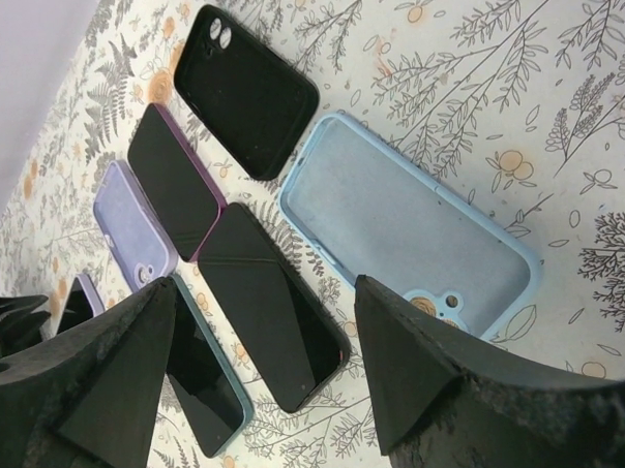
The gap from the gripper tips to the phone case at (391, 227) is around 12.3 cm.
